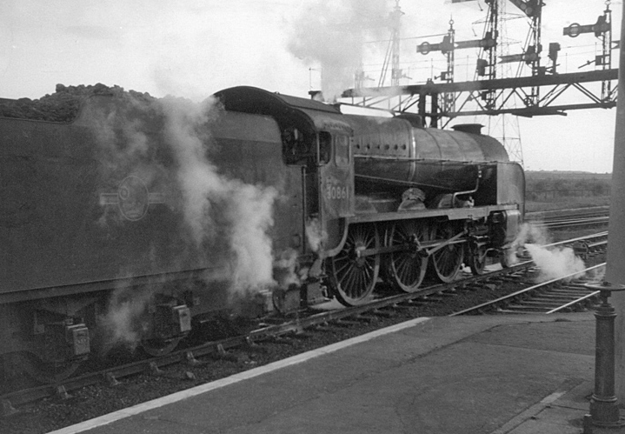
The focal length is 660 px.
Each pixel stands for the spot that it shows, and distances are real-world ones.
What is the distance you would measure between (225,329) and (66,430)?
3.88m

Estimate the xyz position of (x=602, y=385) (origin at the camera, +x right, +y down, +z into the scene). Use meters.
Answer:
(1.82, 1.06, 4.17)

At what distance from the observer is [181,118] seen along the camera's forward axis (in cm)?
649

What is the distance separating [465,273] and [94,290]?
31.7 feet

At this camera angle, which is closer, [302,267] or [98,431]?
[98,431]

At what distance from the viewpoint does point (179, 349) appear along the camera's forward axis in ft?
24.2

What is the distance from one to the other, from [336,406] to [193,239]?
264 centimetres

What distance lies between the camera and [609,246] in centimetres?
463

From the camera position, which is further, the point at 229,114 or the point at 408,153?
the point at 408,153

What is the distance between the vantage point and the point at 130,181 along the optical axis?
235 inches

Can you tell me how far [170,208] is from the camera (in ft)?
21.0

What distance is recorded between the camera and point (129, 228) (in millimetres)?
5932

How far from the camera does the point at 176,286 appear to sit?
662cm

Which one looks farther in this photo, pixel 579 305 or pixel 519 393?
pixel 579 305

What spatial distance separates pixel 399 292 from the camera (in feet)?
36.2

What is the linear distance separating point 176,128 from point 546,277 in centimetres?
940

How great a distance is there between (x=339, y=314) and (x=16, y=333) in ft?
14.9

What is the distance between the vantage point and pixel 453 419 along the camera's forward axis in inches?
173

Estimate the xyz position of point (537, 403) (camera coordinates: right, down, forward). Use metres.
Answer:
(1.59, 1.32, 4.70)

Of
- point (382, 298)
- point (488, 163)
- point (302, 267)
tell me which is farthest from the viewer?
point (488, 163)

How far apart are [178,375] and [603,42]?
53.6ft

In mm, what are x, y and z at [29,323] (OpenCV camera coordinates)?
(-2265, 850, 5307)

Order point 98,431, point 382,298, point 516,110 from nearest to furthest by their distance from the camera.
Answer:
point 98,431 < point 382,298 < point 516,110
